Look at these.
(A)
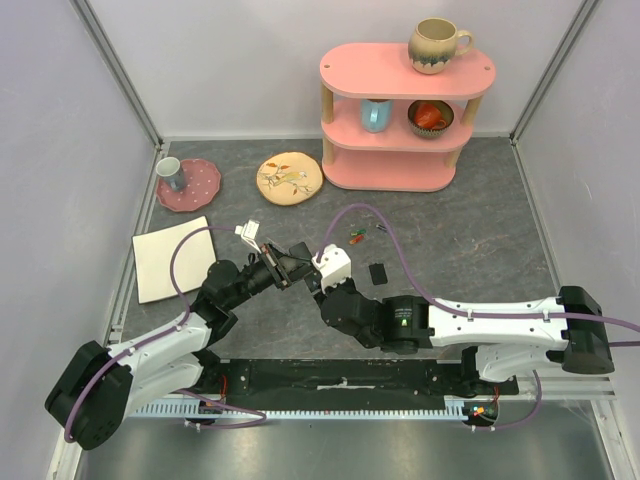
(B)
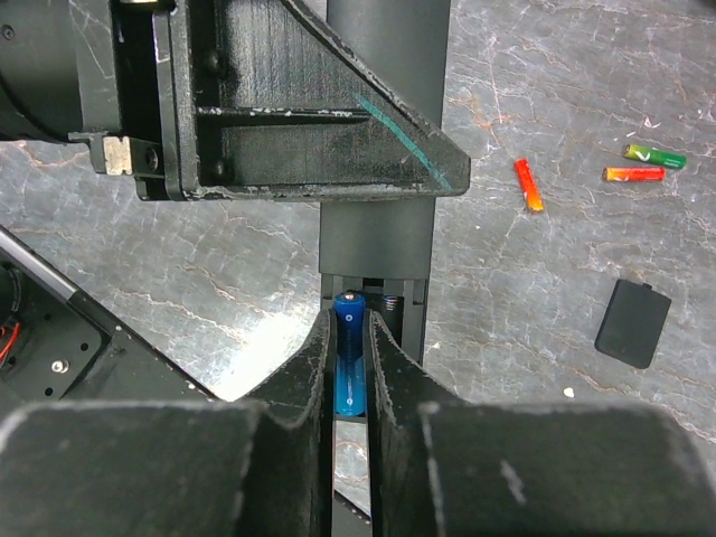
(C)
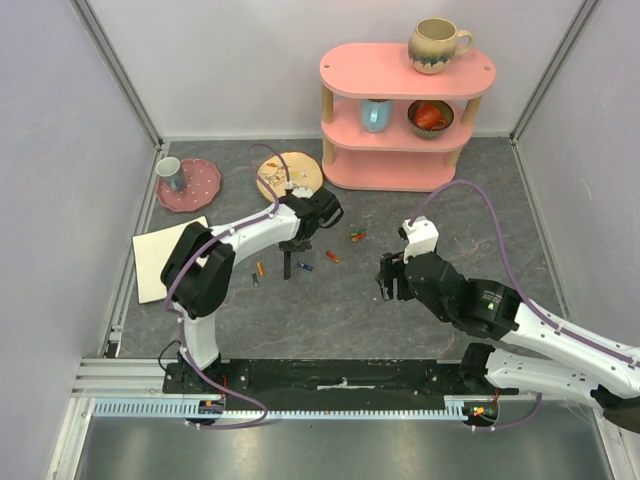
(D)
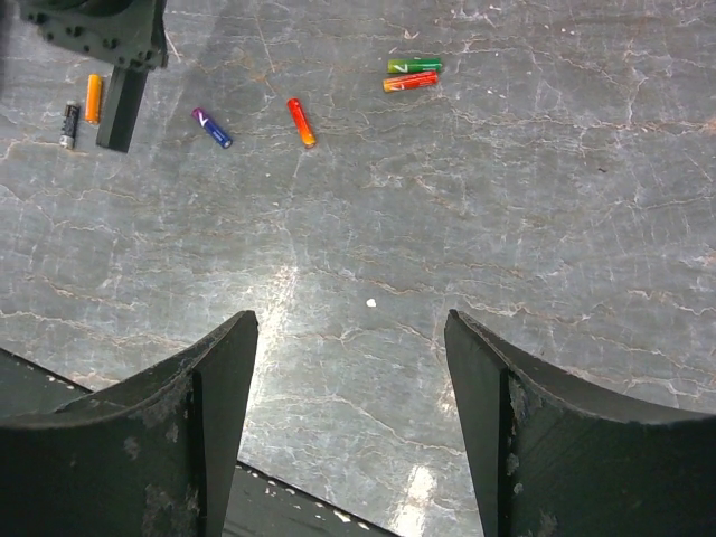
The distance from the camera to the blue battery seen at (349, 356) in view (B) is 138 mm.
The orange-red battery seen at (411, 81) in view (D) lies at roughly 348 mm from the camera.
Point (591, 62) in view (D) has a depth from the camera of 342 mm.
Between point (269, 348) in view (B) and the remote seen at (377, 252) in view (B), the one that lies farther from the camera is point (269, 348) in view (B).
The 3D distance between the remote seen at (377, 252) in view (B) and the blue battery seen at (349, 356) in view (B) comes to 35 mm.
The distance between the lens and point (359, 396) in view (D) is 330 mm.
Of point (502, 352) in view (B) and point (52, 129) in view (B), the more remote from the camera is point (502, 352) in view (B).
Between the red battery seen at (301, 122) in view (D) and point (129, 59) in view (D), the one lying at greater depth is the red battery seen at (301, 122) in view (D).
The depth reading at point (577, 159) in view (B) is 346 mm.
